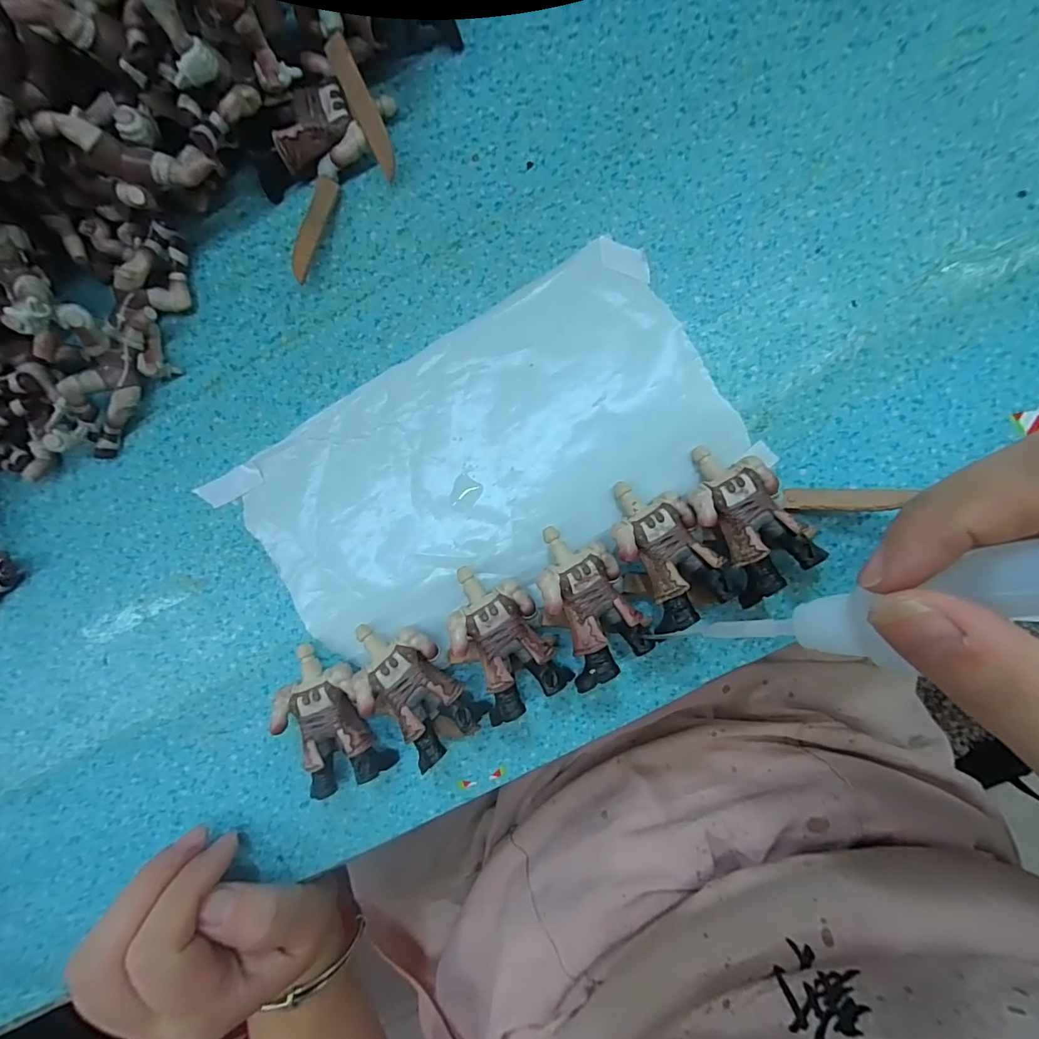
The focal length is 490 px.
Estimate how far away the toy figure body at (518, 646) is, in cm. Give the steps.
Edges: (463, 567), (547, 696)
Real size ≈ 6.2 cm
Size in pixels = sqrt((547 - 463)^2 + (696 - 567)^2) = 154 px
Distance from the camera = focal length * real size / size in pixels = 490 * 6.2 / 154 = 19.7 cm
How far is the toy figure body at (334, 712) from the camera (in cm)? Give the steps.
Edges: (298, 646), (371, 781)
Real size ≈ 6.4 cm
Size in pixels = sqrt((371 - 298)^2 + (781 - 646)^2) = 153 px
Distance from the camera = focal length * real size / size in pixels = 490 * 6.4 / 153 = 20.5 cm
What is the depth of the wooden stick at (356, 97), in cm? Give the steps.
Edges: (329, 36), (395, 174)
Real size ≈ 5.8 cm
Size in pixels = sqrt((395 - 329)^2 + (174 - 36)^2) = 153 px
Distance from the camera = focal length * real size / size in pixels = 490 * 5.8 / 153 = 18.6 cm
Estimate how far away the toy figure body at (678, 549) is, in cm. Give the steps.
Edges: (619, 482), (688, 627)
Real size ≈ 6.3 cm
Size in pixels = sqrt((688 - 619)^2 + (627 - 482)^2) = 161 px
Distance from the camera = focal length * real size / size in pixels = 490 * 6.3 / 161 = 19.2 cm
